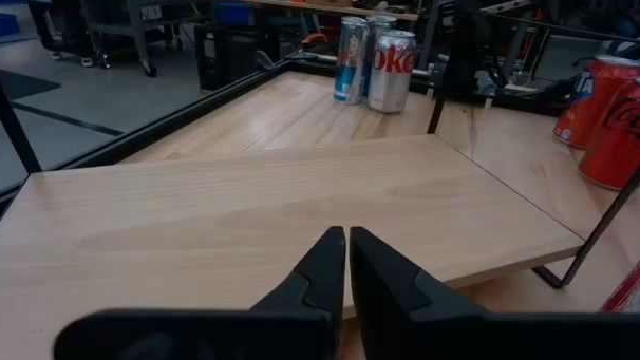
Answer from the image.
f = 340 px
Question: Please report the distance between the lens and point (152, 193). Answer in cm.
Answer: Approx. 27.4 centimetres.

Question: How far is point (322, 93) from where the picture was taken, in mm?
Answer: Approx. 647 millimetres.

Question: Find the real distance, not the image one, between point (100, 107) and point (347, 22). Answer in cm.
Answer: Approx. 267.7 centimetres.

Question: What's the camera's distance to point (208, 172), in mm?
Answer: Approx. 306 millimetres.

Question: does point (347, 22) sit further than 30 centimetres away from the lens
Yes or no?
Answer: Yes.

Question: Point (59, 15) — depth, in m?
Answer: Approx. 3.207 metres.

